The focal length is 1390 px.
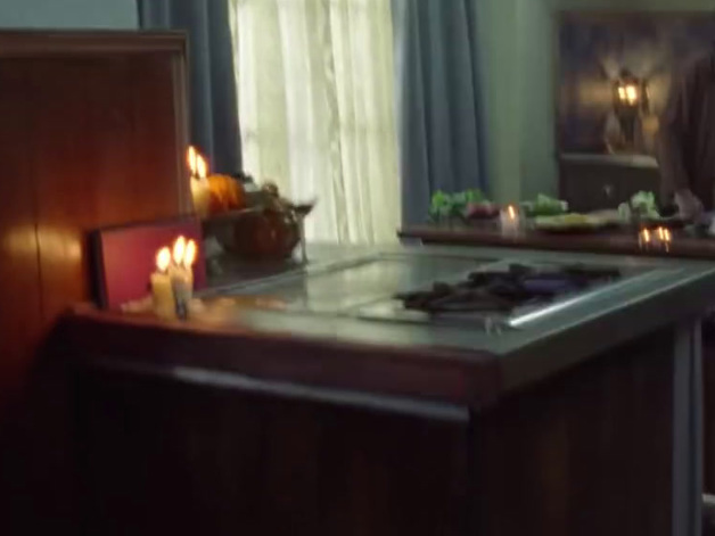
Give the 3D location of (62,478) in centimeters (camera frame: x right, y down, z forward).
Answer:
(-49, 35, 238)

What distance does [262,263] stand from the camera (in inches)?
111

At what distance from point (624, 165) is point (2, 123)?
152 inches

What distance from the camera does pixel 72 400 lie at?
7.84ft

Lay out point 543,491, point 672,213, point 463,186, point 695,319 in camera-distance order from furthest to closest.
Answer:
point 463,186 > point 672,213 > point 695,319 > point 543,491

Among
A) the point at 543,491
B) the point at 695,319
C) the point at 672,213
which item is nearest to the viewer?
the point at 543,491

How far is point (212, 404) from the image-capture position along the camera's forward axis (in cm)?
224

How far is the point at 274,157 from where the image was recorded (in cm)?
466

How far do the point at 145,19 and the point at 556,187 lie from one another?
8.13 feet

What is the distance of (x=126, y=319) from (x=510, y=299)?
63cm

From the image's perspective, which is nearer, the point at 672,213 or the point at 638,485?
the point at 638,485

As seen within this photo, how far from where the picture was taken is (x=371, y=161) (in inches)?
202

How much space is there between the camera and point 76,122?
92.4 inches

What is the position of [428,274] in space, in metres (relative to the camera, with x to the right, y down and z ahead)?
(0.14, 0.01, 2.69)

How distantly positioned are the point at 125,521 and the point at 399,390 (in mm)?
640

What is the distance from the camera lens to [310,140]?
485cm

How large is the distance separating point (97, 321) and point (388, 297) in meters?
0.49

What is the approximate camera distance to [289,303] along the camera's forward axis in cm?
242

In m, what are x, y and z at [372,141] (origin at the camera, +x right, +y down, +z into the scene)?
(0.06, -0.47, 5.12)

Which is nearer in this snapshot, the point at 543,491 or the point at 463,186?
the point at 543,491

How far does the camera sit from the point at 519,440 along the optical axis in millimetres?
2068

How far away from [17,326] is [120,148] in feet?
1.18

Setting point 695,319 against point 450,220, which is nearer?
point 695,319
